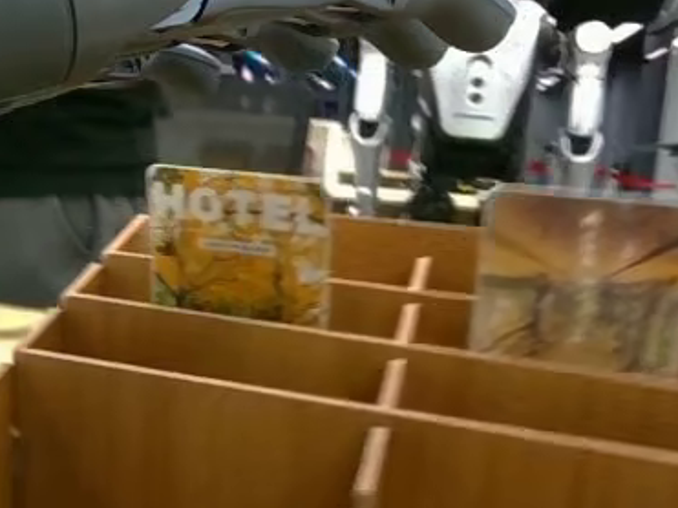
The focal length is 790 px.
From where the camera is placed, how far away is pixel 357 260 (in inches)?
10.23

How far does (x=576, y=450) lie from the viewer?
0.18 metres

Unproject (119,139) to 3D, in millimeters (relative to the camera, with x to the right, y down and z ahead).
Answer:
(-202, -105, 712)

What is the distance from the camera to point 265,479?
0.644ft

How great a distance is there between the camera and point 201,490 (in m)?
0.20

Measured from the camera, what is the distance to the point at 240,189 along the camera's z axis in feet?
0.72

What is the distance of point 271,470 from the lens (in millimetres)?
195

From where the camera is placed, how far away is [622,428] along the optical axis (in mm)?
205

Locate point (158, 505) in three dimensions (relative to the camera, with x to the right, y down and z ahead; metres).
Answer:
(-0.047, 0.064, 0.203)

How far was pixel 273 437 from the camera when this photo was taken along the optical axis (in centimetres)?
19.3

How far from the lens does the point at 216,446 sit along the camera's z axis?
0.20 m
